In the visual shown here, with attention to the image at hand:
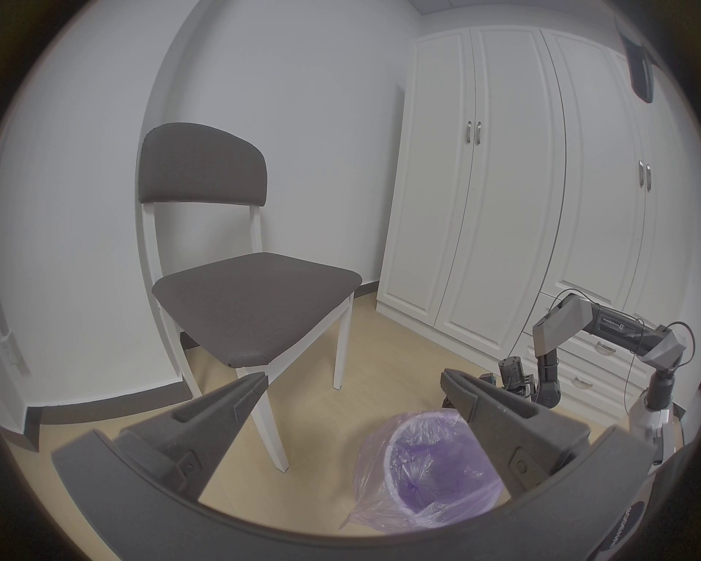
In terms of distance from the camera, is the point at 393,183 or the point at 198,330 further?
the point at 393,183

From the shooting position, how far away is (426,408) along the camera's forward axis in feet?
1.86

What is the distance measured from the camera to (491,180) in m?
0.61

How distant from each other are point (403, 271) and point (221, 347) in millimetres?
949

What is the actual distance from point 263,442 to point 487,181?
121.3cm

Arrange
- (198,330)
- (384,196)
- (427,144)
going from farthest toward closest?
(384,196), (427,144), (198,330)

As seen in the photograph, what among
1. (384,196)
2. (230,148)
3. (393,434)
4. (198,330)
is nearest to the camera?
(198,330)

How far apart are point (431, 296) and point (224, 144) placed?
102.7 centimetres

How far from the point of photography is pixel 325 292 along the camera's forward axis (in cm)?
35.9

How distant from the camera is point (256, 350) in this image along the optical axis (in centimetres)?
19.1

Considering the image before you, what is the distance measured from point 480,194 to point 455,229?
19.1 cm

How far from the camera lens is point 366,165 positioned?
1.01 m

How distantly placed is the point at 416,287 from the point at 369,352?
0.42 metres

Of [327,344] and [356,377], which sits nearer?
[356,377]

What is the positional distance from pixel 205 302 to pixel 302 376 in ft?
1.71

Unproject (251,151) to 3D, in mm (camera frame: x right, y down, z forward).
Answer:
(-302, -398, 464)

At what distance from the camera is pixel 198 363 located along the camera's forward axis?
58.9cm

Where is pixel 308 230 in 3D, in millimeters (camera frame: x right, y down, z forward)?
(-209, -260, 919)

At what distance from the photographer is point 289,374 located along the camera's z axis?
657mm

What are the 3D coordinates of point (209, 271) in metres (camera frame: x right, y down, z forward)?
(-0.322, -0.023, 0.370)

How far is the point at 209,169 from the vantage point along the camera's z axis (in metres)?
0.36

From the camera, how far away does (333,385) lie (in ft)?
2.07

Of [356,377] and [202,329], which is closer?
[202,329]
